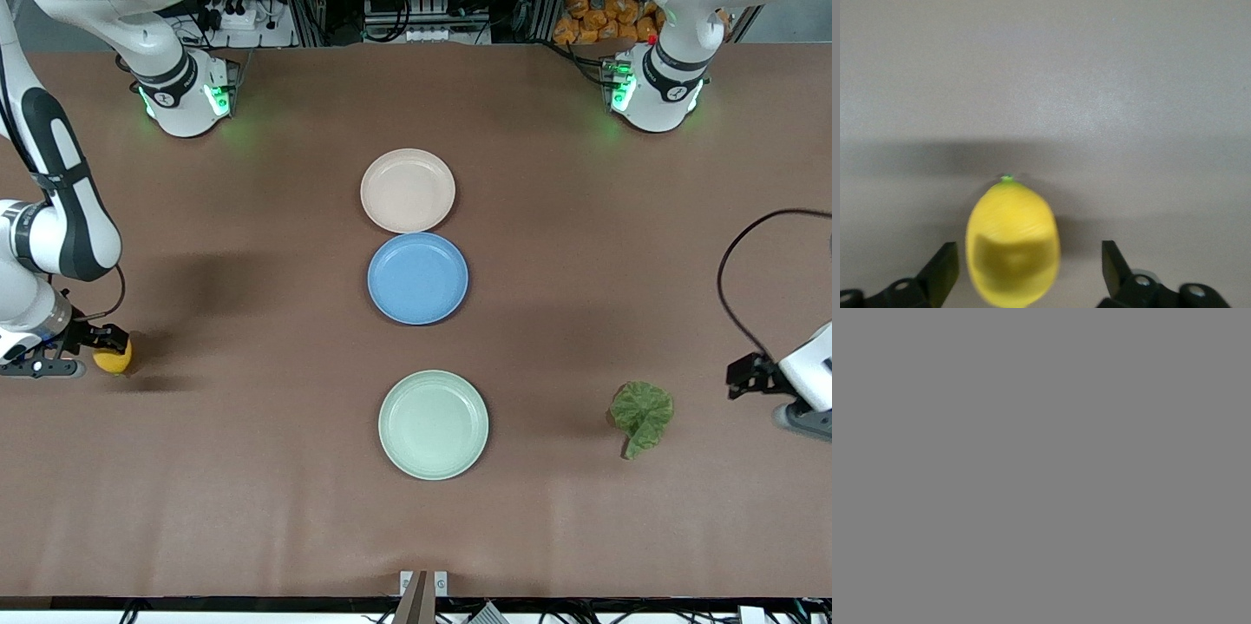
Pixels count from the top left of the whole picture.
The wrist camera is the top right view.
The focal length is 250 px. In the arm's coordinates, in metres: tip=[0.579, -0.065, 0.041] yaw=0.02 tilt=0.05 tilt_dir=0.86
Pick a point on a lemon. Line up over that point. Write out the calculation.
Lemon: at (1012, 240)
Spot straight below the gripper: (1030, 245)
Error right in the picture ≈ -0.011 m
Error up in the picture ≈ 0.007 m
Picture right, in the arm's axes = (cos(yaw), sin(yaw)) = (cos(0.02), sin(0.02)) = (1.000, 0.020)
Picture up, in the arm's axes = (-sin(yaw), cos(yaw)) = (-0.020, 1.000)
Move = error right × picture right + error up × picture up = -0.011 × (1.000, 0.020) + 0.007 × (-0.020, 1.000) = (-0.011, 0.007) m
Goal = tip + move = (0.579, -0.065) + (-0.011, 0.007) = (0.568, -0.058) m
Distance to move = √((-0.011)² + 0.007²) = 0.013 m
Lined up before the move (within 0.02 m)? 0.013 < 0.02, so yes
